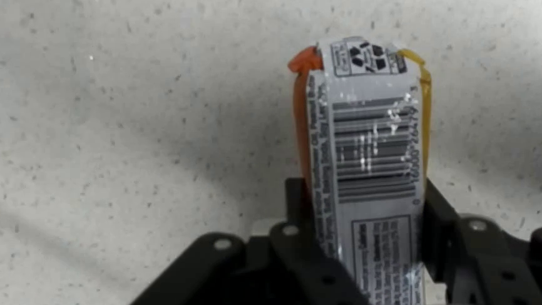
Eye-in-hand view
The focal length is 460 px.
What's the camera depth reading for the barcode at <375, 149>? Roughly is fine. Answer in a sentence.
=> It's roughly 143 mm from the lens.
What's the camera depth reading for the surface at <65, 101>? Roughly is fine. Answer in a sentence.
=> It's roughly 199 mm from the lens.
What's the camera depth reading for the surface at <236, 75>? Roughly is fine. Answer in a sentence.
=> It's roughly 188 mm from the lens.
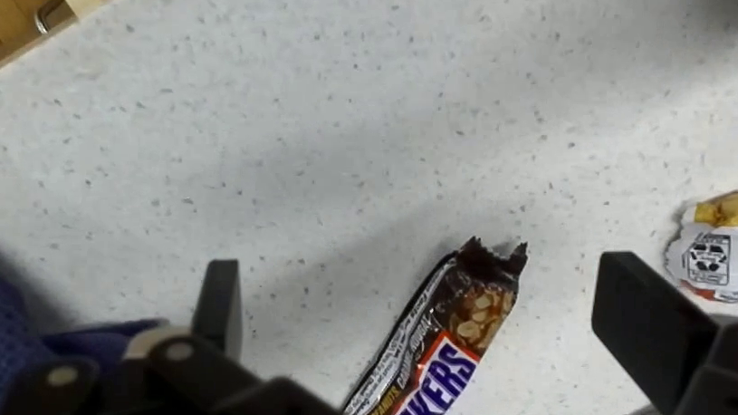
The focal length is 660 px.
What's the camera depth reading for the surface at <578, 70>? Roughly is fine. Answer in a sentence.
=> It's roughly 242 mm from the lens.
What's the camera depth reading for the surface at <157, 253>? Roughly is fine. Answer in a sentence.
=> It's roughly 249 mm from the lens.
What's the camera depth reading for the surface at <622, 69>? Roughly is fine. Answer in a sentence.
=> It's roughly 245 mm from the lens.
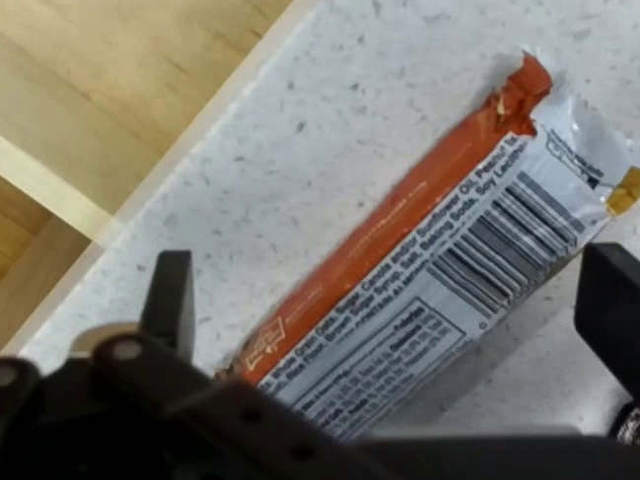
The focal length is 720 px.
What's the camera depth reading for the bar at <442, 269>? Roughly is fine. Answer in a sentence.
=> It's roughly 179 mm from the lens.
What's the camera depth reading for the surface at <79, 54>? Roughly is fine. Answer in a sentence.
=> It's roughly 318 mm from the lens.
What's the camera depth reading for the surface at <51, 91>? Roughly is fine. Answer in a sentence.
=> It's roughly 298 mm from the lens.
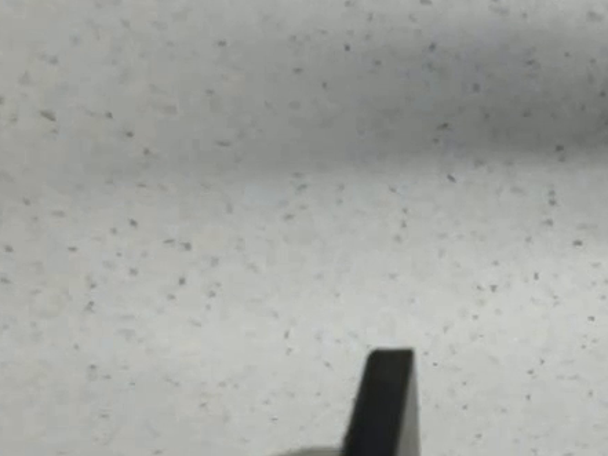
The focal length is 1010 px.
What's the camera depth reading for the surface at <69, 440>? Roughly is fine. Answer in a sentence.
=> It's roughly 367 mm from the lens.
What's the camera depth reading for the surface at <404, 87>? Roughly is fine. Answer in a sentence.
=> It's roughly 257 mm from the lens.
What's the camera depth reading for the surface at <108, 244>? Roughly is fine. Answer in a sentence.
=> It's roughly 304 mm from the lens.
